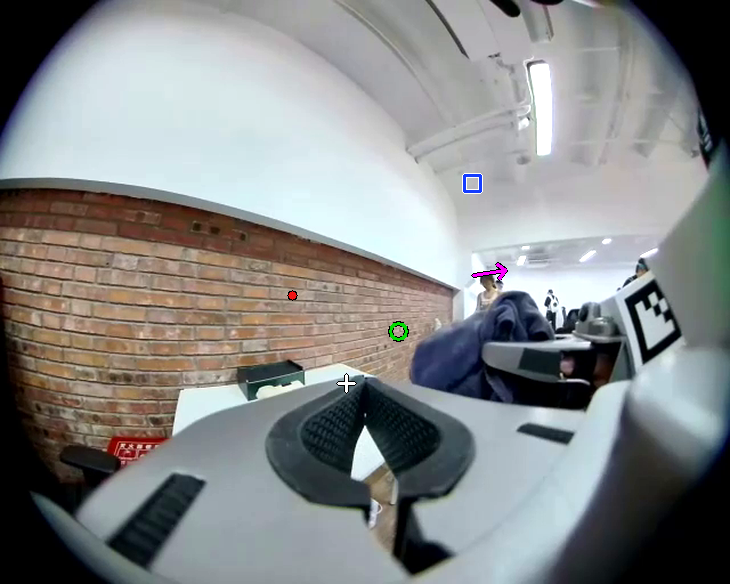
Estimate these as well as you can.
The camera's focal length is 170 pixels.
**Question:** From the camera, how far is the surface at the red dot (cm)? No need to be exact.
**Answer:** 80

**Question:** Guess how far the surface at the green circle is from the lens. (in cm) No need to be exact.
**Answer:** 149

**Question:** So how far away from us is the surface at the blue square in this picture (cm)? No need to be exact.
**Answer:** 240

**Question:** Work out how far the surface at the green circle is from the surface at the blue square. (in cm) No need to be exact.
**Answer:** 287

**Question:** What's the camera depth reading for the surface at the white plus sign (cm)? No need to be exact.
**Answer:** 10

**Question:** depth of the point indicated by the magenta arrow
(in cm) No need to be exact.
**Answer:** 520

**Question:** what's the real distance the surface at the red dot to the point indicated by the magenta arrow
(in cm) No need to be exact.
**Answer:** 706

